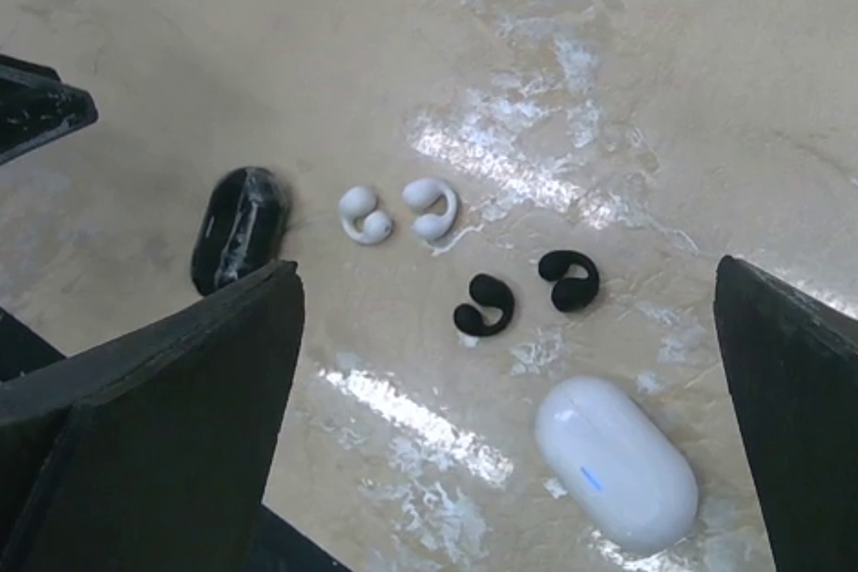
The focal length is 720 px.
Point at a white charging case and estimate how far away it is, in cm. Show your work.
Position in the image: (610, 455)
Opposite edges: (555, 387), (679, 540)
Span in the image = sqrt((679 - 555)^2 + (540 - 387)^2) = 197 px
Physical span ≈ 6.7 cm
Distance = focal length * physical span / span in the image = 720 * 6.7 / 197 = 24.5 cm
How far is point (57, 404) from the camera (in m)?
0.074
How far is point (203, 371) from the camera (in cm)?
10.1
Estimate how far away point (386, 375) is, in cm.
31.4
